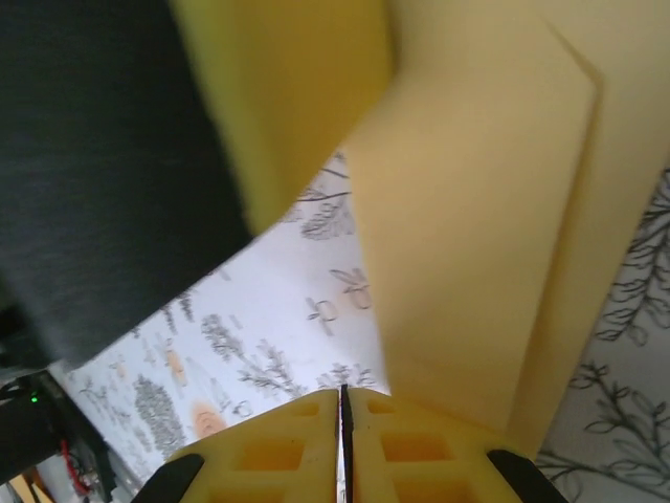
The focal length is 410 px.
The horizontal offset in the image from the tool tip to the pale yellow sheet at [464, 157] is 0.02m to the right.
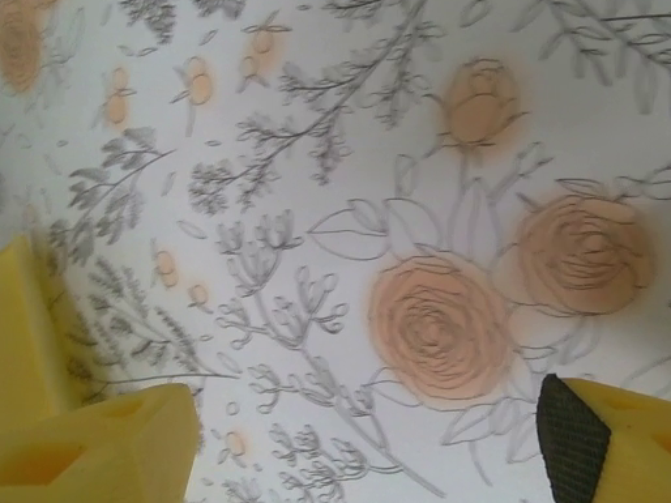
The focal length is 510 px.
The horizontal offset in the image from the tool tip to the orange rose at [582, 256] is 0.05m to the right.
